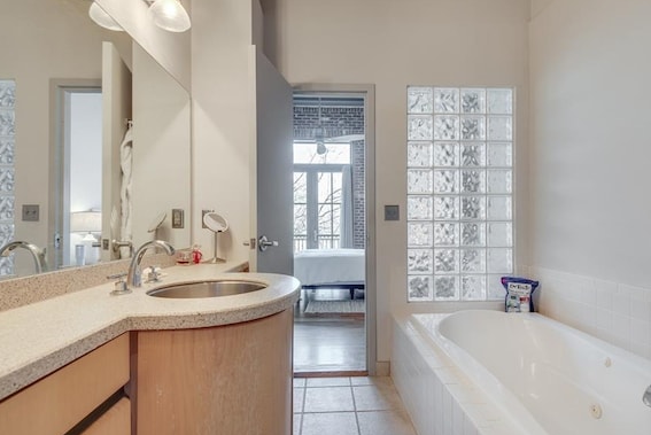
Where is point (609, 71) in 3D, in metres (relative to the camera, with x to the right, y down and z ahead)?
(1.46, -0.75, 1.62)

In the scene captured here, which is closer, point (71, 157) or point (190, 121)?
point (71, 157)

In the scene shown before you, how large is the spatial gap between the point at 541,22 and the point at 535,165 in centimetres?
96

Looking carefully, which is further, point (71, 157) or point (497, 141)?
point (497, 141)

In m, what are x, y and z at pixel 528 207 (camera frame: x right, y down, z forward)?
(1.47, -0.07, 2.28)

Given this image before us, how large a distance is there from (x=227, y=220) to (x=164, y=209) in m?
0.36

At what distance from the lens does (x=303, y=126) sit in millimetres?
5777

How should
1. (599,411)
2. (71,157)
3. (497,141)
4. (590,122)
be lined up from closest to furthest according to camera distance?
1. (71,157)
2. (599,411)
3. (590,122)
4. (497,141)

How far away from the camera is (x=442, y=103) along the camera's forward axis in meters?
2.34

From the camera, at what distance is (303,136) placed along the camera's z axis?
5.83 metres

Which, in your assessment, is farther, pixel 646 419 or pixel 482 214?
pixel 482 214

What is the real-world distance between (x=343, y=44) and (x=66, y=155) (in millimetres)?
1843

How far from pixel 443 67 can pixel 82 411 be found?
2.56m

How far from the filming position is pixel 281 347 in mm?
1008

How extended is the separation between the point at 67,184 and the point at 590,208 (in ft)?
7.80

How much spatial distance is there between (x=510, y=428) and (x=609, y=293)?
114 centimetres

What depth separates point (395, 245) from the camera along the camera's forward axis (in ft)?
7.48

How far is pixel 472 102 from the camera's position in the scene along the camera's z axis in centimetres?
234

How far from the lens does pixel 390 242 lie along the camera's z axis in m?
2.28

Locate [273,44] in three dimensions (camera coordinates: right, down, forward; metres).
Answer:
(-0.35, -1.20, 2.30)

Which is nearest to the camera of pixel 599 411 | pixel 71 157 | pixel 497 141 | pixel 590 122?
pixel 71 157

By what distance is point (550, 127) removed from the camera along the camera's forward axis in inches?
81.1

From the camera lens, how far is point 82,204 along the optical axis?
115 cm
